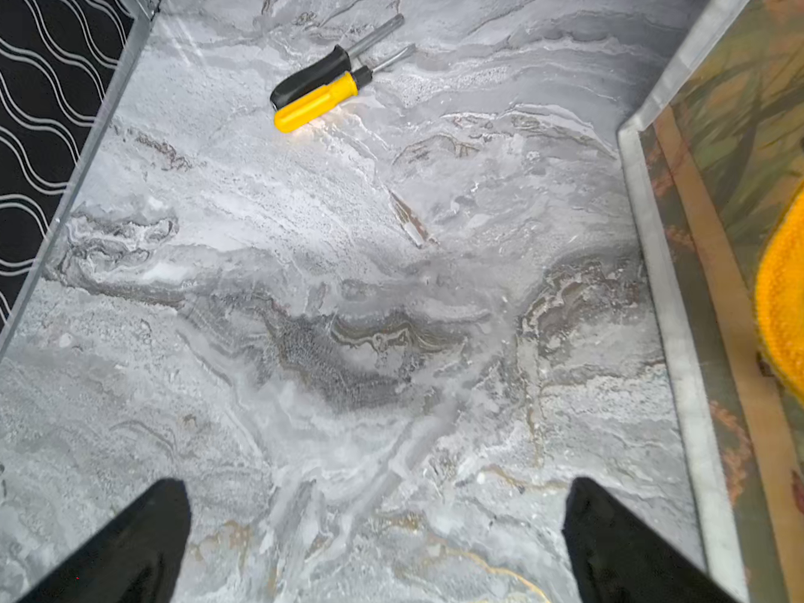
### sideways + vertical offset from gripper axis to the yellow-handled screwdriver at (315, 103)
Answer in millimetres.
52 to the left, then 58 up

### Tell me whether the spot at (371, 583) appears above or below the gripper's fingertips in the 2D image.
below

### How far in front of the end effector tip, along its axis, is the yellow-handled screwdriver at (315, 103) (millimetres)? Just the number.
297

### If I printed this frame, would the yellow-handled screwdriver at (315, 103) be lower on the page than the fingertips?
no

